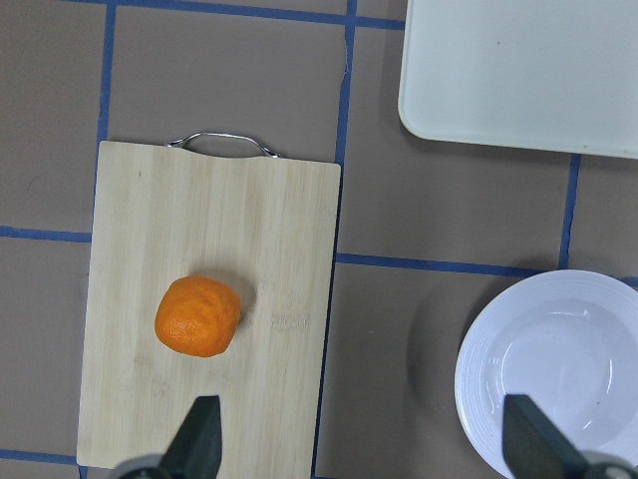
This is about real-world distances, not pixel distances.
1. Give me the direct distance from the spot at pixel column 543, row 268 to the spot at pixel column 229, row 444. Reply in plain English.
The spot at pixel column 543, row 268 and the spot at pixel column 229, row 444 are 374 millimeters apart.
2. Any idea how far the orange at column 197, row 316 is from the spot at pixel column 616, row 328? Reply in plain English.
The straight-line distance between the orange at column 197, row 316 and the spot at pixel column 616, row 328 is 410 millimeters.
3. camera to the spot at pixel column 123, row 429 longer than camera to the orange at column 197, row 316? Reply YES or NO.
YES
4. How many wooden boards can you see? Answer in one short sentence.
There is one wooden board.
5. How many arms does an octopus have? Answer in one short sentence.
An octopus has eight arms.
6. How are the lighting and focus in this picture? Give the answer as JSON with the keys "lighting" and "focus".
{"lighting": "even and fairly soft", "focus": "mostly sharp, with the gripper tips blurry"}
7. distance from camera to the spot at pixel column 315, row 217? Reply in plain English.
The distance between the lens and the spot at pixel column 315, row 217 is 465 millimeters.
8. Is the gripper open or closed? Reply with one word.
Open
